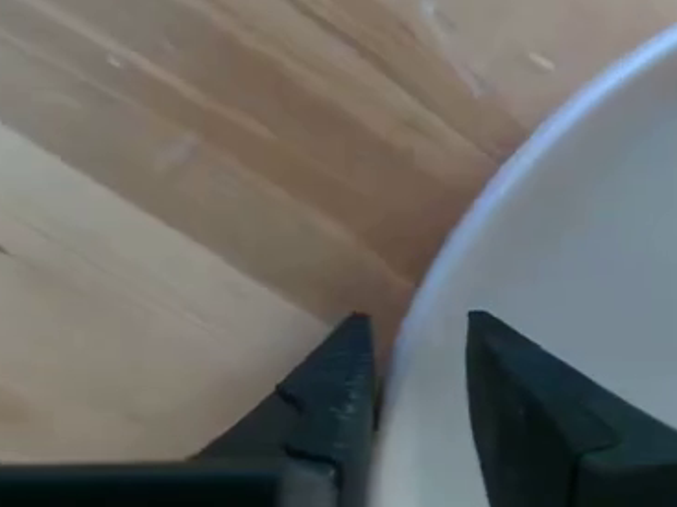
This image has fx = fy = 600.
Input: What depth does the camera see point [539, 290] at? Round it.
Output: Close to 4 in.
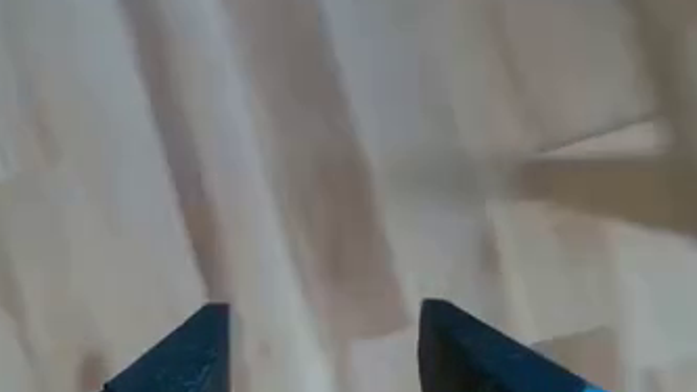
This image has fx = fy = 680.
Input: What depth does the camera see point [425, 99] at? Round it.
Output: Close to 12 in.
